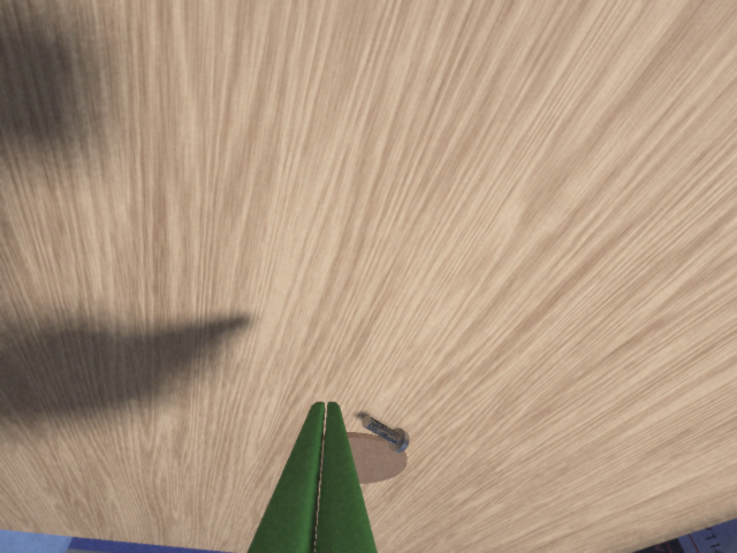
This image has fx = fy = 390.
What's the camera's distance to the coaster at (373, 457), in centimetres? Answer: around 29.9 centimetres
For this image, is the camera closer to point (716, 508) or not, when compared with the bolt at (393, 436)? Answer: no
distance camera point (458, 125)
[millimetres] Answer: around 132 millimetres
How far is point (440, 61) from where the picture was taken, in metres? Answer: around 0.119 metres
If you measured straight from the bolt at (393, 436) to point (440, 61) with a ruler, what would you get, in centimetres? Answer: around 22.5 centimetres
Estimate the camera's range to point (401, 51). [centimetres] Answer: around 11.7 centimetres
